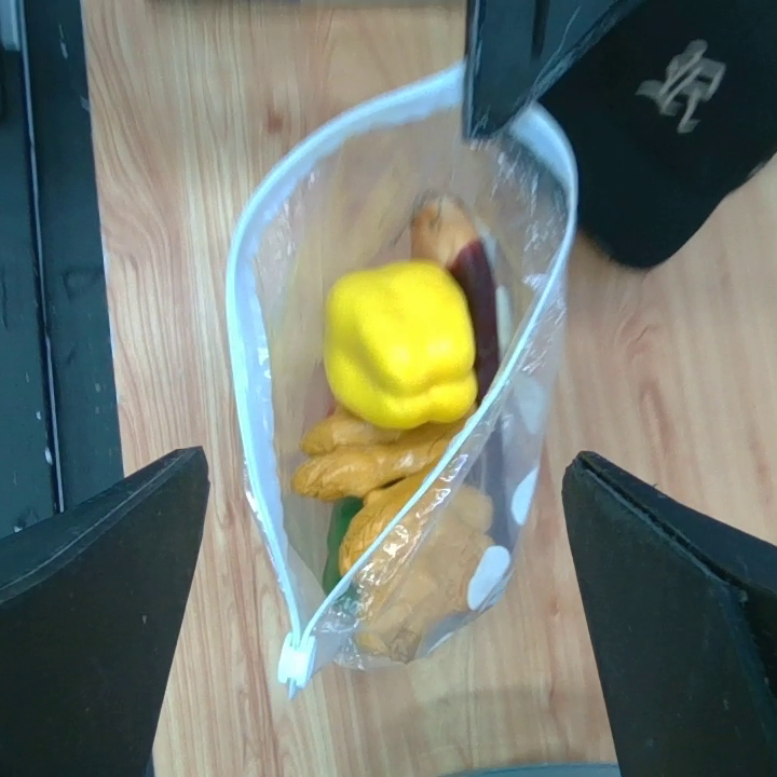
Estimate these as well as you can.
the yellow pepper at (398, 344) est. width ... 0.07m
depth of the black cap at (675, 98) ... 0.46m
